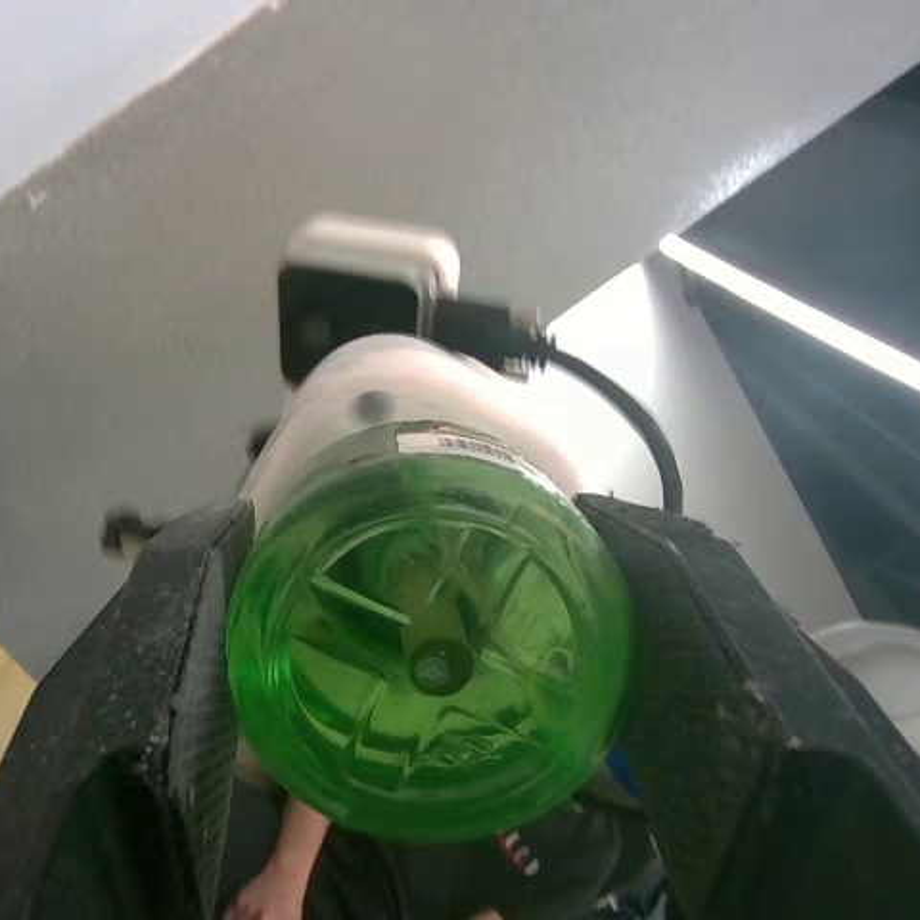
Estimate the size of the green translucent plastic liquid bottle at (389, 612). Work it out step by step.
Physical size ~ 4.3 cm
Endpoints: (267, 525), (599, 763)
Apparent size = sqrt((599 - 267)**2 + (763 - 525)**2) = 408 px
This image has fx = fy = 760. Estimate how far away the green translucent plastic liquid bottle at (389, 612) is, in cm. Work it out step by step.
Depth = focal length * physical size / apparent size = 760 * 4.3 / 408 = 8.0 cm
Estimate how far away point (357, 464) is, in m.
0.083
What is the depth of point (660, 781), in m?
0.073
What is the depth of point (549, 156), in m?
0.706
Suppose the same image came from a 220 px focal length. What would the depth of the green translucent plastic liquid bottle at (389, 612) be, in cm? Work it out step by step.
Depth = focal length * physical size / apparent size = 220 * 4.3 / 408 = 2.3 cm
